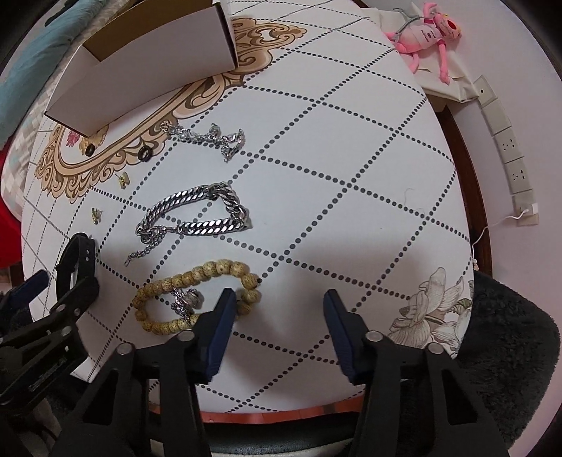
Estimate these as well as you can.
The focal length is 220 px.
1. I want to know how far point (315, 308) is from the camera. No need to be exact. Use a full sentence.
The depth at point (315, 308) is 13 cm.
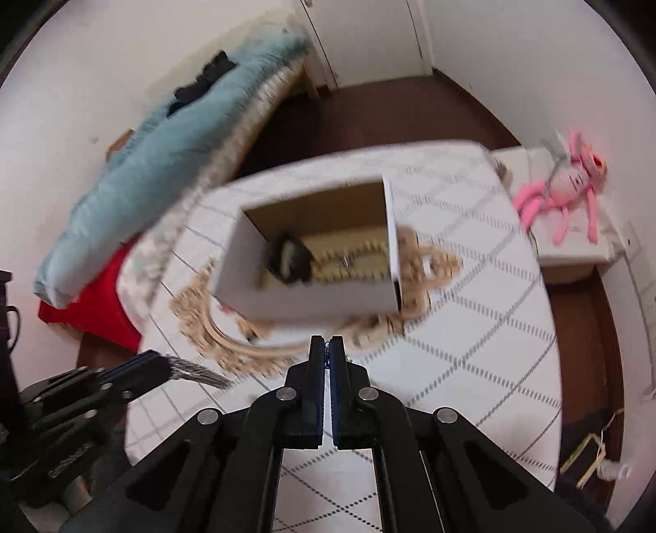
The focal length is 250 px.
2. I want to know how far point (150, 125) is from the camera. No need to be exact. Use a full sentence.
The depth at point (150, 125) is 124 cm.
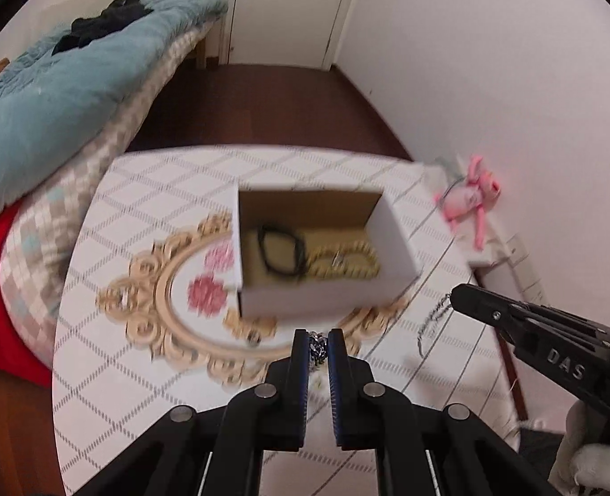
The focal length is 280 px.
3. I want to know how far point (284, 410) is from the camera. No need to be exact. Use a full sentence.
The depth at point (284, 410) is 6 cm.
